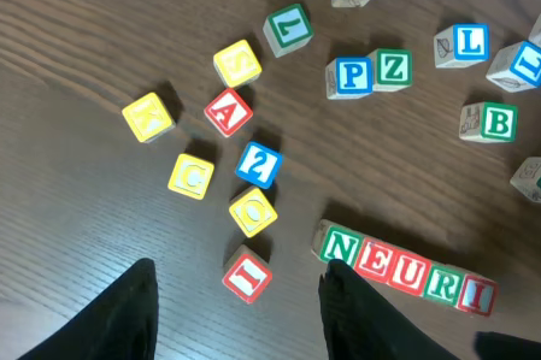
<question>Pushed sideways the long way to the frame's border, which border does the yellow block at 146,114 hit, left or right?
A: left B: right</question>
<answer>B</answer>
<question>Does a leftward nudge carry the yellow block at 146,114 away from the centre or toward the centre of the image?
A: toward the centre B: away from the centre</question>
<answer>B</answer>
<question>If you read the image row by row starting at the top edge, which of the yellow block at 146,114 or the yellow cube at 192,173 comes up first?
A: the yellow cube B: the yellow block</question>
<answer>B</answer>
